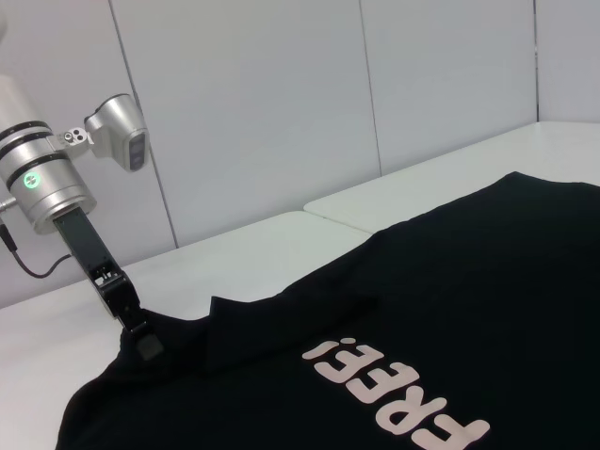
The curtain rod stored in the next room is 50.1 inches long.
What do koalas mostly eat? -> Koalas mostly eat eucalyptus leaves.
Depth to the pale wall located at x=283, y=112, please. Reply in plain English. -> Estimated at 88.0 cm.
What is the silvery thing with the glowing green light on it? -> A robot arm
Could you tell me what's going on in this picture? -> A robot arm with a dark gripper reaches down to a black garment with pale lettering, spread on a white surface.
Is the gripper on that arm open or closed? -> It looks closed
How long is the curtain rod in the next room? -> The curtain rod is 50.1 inches long.
